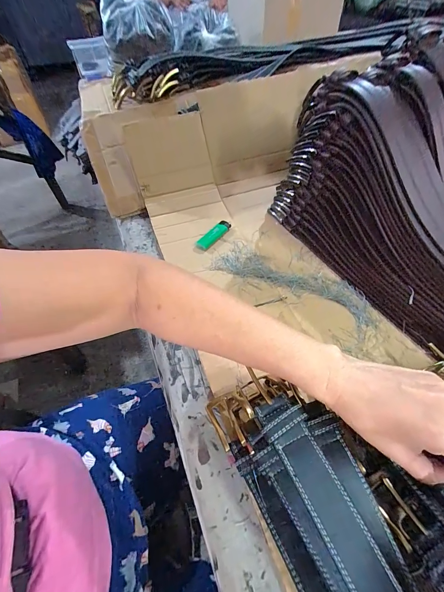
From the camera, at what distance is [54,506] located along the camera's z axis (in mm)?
253

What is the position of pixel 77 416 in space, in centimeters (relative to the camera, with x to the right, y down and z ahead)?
(-20.3, 16.9, 39.7)

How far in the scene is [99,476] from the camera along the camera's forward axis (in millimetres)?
341

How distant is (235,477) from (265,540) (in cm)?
5.2

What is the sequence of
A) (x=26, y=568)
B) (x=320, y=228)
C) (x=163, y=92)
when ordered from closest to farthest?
(x=26, y=568) → (x=320, y=228) → (x=163, y=92)

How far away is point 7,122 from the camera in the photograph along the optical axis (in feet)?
5.86

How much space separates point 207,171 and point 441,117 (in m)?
0.38

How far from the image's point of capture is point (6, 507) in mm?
232

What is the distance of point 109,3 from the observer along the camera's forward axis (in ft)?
2.96

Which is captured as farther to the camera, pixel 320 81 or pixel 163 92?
pixel 163 92

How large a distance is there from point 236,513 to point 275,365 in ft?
0.47

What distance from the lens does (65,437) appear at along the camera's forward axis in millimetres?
364

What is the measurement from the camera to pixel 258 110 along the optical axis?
1.934 ft

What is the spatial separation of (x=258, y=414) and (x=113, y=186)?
1.938 feet

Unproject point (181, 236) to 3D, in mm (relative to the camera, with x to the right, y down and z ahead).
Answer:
(-75, -109, 521)

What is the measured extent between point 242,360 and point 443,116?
44.3cm

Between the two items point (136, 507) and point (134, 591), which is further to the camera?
point (136, 507)

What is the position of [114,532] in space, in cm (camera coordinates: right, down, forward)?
(-11.8, 25.8, 30.8)

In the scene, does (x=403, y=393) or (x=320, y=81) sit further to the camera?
(x=320, y=81)

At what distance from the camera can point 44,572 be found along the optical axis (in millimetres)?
226

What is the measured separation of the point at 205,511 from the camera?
261mm

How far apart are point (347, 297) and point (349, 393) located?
0.23m

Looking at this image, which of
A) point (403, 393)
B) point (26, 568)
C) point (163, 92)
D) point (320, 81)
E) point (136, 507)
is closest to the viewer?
point (403, 393)
